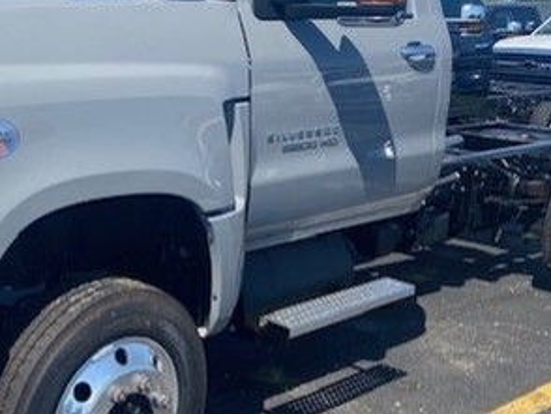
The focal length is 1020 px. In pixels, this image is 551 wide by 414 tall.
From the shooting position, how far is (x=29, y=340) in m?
3.01

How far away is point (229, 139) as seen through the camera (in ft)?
11.9

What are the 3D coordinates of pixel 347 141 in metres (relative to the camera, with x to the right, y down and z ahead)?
(0.30, -0.28, 4.37)

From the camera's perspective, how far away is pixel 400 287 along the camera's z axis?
461 centimetres

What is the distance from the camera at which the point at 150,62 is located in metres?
3.33

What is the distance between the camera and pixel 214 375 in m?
4.92

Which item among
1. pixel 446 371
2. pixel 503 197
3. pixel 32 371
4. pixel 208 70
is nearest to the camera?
pixel 32 371

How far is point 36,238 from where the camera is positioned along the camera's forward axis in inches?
128

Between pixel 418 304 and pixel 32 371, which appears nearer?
pixel 32 371

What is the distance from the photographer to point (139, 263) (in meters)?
3.77

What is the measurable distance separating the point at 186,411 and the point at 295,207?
1.00 metres

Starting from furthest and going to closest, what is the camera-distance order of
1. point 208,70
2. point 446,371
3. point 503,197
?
point 503,197, point 446,371, point 208,70

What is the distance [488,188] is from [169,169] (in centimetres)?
344

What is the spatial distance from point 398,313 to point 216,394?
5.91ft

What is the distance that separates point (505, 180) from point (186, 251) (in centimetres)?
318

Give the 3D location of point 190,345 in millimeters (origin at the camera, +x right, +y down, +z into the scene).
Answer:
(-288, 466, 3451)

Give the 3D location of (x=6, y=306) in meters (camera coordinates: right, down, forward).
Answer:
(-0.84, 0.31, 3.15)

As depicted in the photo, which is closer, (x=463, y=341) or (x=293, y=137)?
(x=293, y=137)

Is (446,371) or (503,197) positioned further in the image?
(503,197)

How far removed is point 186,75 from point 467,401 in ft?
7.47

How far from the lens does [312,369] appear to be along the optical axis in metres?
5.10

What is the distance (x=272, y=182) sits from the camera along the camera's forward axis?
3.93 m

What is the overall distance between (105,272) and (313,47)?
1263 mm
